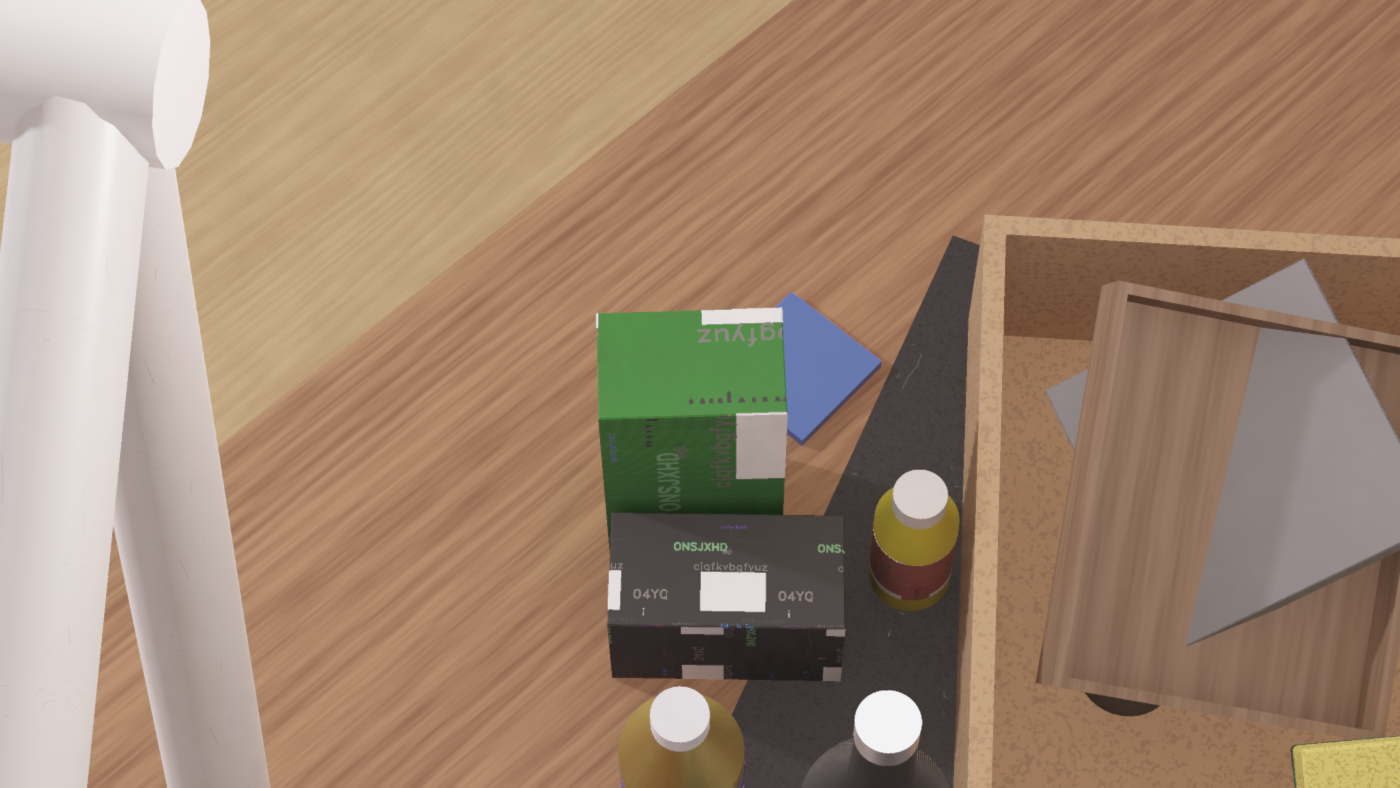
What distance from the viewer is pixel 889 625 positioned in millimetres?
1612

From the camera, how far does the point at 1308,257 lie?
1594 millimetres

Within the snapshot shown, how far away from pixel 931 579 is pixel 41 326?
732mm

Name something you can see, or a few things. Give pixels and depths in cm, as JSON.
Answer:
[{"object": "bottle", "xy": [681, 744], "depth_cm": 140.5}]

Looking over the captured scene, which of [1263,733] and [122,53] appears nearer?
[122,53]

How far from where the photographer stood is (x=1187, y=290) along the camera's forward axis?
163.6cm

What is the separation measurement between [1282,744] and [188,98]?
81.9cm

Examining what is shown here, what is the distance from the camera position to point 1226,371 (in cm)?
151.2

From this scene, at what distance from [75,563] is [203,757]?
0.38 m

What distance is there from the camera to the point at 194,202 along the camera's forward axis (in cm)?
270.3

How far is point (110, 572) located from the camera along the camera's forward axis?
163.3cm

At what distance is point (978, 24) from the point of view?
181.2 cm

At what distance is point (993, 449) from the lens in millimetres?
1531

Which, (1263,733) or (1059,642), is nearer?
(1059,642)

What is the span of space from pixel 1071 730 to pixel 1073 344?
9.85 inches

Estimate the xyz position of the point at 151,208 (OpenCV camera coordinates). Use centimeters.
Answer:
(-20.3, -6.9, 103.5)

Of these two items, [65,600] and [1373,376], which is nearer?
[65,600]

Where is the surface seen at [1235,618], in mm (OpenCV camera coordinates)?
(286, 120, 1494)
